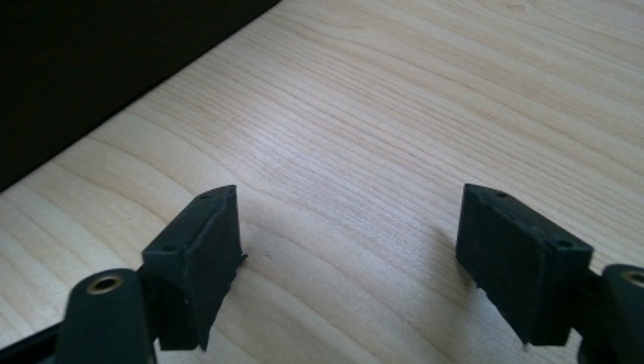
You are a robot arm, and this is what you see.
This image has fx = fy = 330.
Point (596, 37) is it farther from camera than point (129, 34)? Answer: Yes
Can you tell how far point (562, 278) is from the camera? Answer: Approximately 6.2 centimeters
How much is the distance from point (333, 102) to point (596, 37)? Answer: Approximately 14.0 centimeters
How far apart, point to point, are point (521, 173) and point (88, 307)? Answer: Approximately 13.4 centimeters
Work out how far point (88, 307) is from the camera's viewpoint. Answer: Approximately 5.5 centimeters
Is point (67, 91) nearer than 5 centimeters to the camera or not? Answer: No
